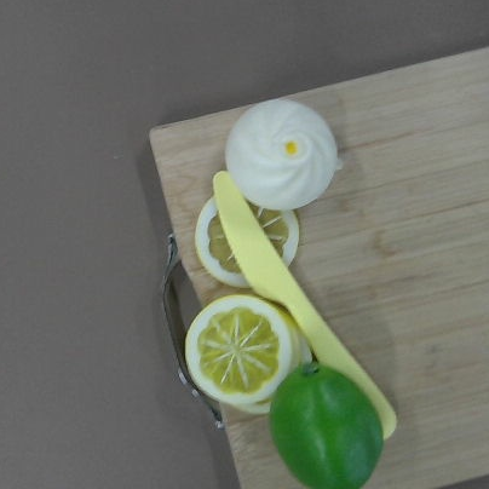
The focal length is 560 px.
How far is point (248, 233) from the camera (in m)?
0.313
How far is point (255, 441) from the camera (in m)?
0.320
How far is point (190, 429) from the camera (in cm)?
33.2
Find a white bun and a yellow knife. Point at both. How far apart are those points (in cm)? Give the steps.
White bun: at (282, 154), depth ≈ 28.3 cm
Yellow knife: at (280, 285), depth ≈ 31.2 cm
Difference across the image ≈ 7.0 cm
Depth difference = 31.2 − 28.3 = 2.9 cm
Total distance = √(difference across the image² + depth difference²) = √(7.0² + 2.9²) = 7.6 cm
